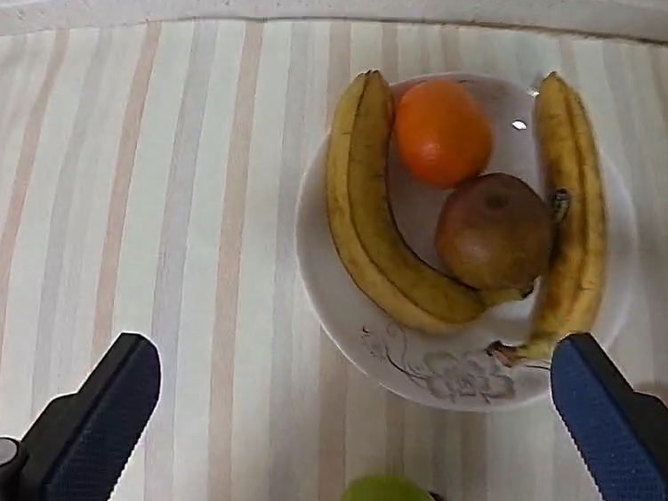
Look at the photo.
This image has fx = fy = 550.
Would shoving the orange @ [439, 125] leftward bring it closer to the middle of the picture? yes
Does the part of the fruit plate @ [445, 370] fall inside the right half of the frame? yes
